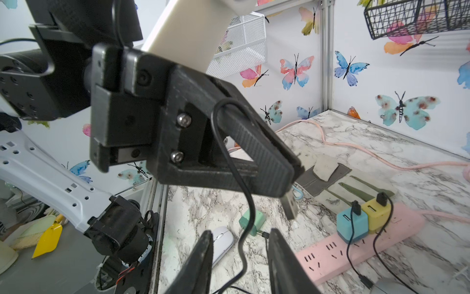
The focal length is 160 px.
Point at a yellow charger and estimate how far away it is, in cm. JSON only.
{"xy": [377, 212], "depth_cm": 25.8}
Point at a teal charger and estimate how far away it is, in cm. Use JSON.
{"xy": [361, 219], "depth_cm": 25.7}
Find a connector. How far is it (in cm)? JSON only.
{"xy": [382, 198], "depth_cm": 26.1}
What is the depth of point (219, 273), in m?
0.323
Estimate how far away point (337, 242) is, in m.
0.282
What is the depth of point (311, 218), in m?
0.358
